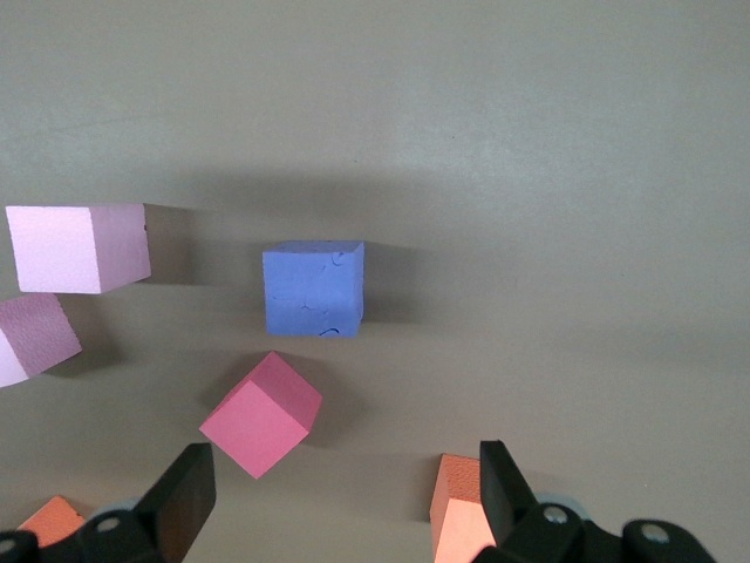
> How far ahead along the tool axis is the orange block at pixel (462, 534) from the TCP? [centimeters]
16.1 centimeters more.
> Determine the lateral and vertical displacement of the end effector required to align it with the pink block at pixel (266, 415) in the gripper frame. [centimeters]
In the gripper frame, pointing the fingers straight at the pink block at pixel (266, 415) calls for a shift of 6.8 centimeters left and 5.5 centimeters down.
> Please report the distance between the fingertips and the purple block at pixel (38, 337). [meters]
My estimate: 0.317 meters.
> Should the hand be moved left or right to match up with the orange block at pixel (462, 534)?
The orange block at pixel (462, 534)? right.
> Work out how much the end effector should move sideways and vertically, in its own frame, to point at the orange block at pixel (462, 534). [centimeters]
In the gripper frame, pointing the fingers straight at the orange block at pixel (462, 534) calls for a shift of 7.7 centimeters right and 15.1 centimeters down.
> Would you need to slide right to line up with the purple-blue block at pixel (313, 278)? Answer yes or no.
no
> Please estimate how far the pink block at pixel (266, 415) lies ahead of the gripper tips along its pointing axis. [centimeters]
Estimated 16.1 centimeters.
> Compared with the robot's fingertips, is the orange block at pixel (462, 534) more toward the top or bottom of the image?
The orange block at pixel (462, 534) is closer to the bottom edge than the robot's fingertips.
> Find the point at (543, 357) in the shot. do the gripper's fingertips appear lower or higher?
In the shot, the gripper's fingertips appear lower than the point at (543, 357).
